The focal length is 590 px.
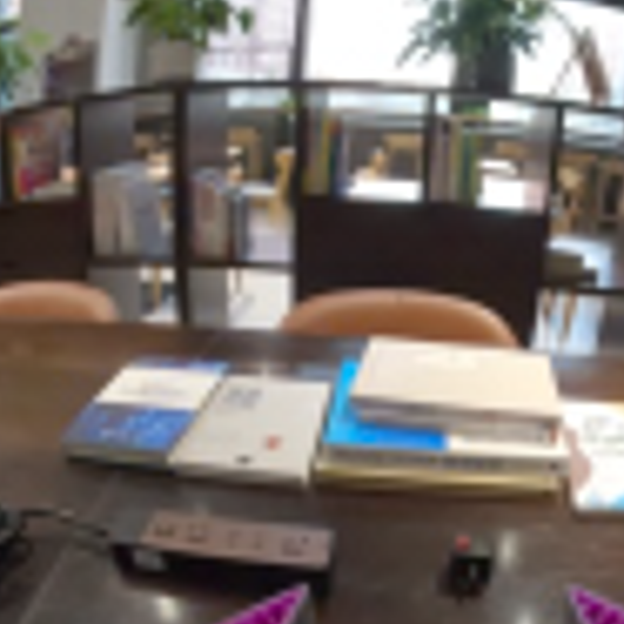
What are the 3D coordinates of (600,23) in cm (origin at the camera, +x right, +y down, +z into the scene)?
(289.7, -321.6, 521.6)

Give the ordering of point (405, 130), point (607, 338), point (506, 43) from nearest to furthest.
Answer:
1. point (506, 43)
2. point (607, 338)
3. point (405, 130)

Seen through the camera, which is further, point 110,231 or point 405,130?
point 405,130

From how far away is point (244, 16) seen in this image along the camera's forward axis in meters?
1.990

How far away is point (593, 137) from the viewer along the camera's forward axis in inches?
203.19

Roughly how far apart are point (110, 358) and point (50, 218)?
1344 mm

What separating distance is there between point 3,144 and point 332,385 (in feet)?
6.162

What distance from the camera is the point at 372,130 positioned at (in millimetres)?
5651

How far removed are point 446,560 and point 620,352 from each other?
171.3 centimetres

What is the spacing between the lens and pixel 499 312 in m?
1.773

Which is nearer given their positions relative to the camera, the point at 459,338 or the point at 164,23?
the point at 459,338

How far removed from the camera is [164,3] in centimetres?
189.2

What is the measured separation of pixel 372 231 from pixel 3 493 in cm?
136.1

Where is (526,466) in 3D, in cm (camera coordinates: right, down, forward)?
(23.4, 17.0, 60.2)

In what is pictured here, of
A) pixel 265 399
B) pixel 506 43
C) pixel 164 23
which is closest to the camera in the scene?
pixel 265 399

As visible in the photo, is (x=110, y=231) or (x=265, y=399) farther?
(x=110, y=231)

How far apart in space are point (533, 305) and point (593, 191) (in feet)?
12.769

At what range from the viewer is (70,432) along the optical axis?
27.28 inches

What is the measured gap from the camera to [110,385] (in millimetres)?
805

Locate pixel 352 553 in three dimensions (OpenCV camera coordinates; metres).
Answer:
(0.033, 0.232, 0.536)

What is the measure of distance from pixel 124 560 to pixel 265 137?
548.6 cm

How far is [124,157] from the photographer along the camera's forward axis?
2.258m

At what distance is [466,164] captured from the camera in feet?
5.567
